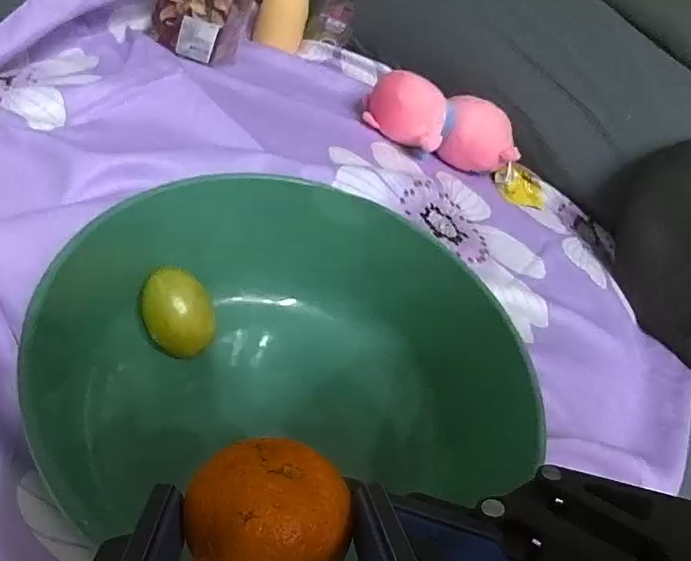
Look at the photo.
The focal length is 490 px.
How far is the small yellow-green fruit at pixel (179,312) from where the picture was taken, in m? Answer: around 0.216 m
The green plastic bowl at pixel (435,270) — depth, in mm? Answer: around 243 mm
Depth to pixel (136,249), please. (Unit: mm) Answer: around 205 mm
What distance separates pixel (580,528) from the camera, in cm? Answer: around 11.8 cm
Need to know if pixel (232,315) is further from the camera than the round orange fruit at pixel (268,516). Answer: yes
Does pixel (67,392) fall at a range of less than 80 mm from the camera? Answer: no
